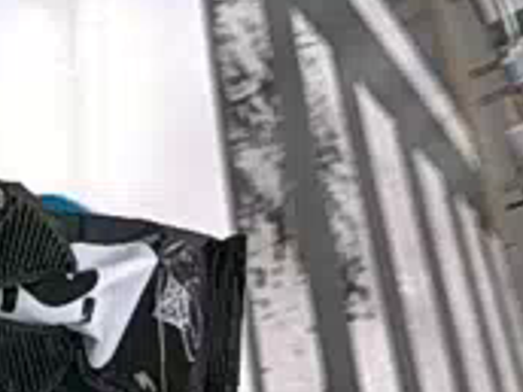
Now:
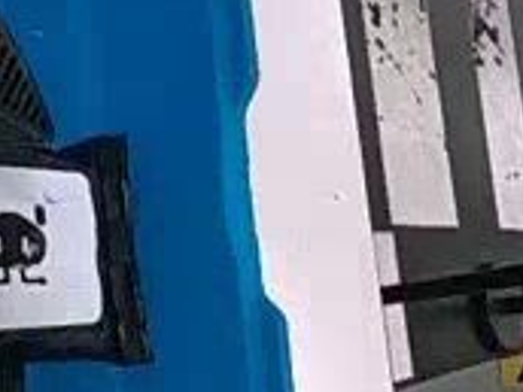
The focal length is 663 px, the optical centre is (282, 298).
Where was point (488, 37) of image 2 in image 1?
[357, 295]
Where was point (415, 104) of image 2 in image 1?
[296, 356]
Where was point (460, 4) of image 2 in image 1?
[333, 269]
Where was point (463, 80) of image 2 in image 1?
[338, 335]
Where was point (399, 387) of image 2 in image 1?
out of view
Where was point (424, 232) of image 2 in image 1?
out of view
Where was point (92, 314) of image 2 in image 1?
out of view
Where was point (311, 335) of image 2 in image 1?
out of view
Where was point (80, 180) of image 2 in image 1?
out of view
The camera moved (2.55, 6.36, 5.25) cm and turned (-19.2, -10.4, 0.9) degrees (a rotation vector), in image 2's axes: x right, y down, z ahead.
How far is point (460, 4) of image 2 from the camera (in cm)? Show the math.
Match in image 1: (333, 269)
Lens distortion: small
With the camera's turn undone = (333, 269) rotated by (19.2, 10.4, -0.9) degrees = (465, 27)
Disparity in y = 27 - 4 = 23 px
Pixels from centre = 27 - 298 = -271 px
Depth = (focal length · move down - pixels from centre · move ahead) / disparity = (663 · 6.36 - (-271) · 5.25) / 23 = (4216.68 - (-1422.75)) / 23 = 5639.43 / 23 = 245.2 cm
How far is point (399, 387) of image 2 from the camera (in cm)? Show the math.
Match in image 1: out of view, so can't triangulate
Depth ≈ 180.5 cm
